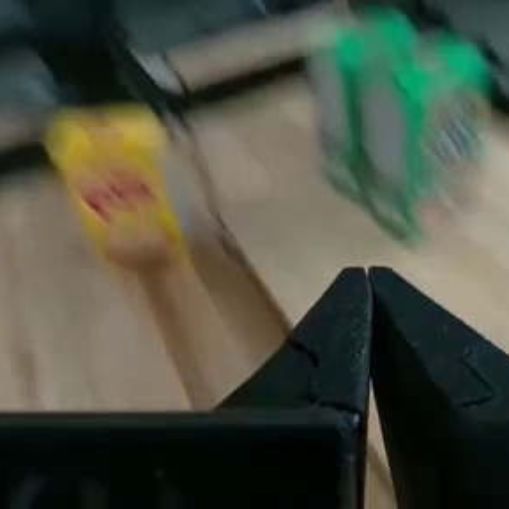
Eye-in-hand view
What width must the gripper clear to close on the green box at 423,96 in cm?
about 8 centimeters

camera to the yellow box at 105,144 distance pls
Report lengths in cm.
about 42 centimeters

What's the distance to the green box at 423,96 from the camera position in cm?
about 35 centimeters

